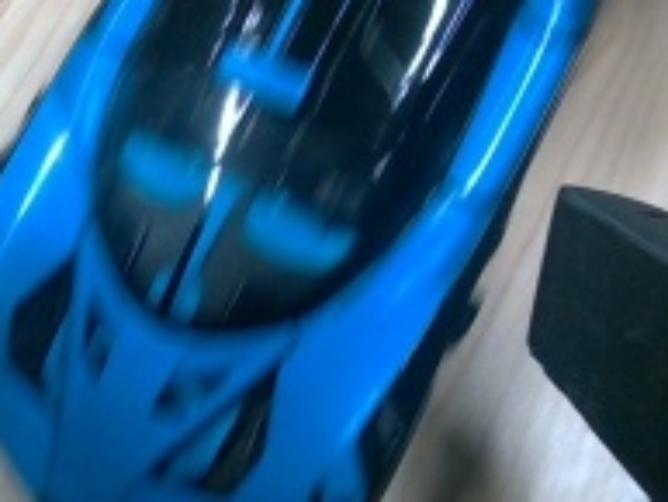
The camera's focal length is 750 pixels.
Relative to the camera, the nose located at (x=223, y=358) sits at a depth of 3.3 inches.
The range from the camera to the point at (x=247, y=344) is 3.3 inches.
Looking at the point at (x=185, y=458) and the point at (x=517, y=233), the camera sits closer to the point at (x=185, y=458).
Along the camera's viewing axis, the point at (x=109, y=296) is 3.3 inches out.
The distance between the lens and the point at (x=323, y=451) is 3.7 inches.
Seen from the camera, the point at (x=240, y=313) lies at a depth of 3.2 inches.
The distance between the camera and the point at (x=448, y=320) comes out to 3.4 inches.
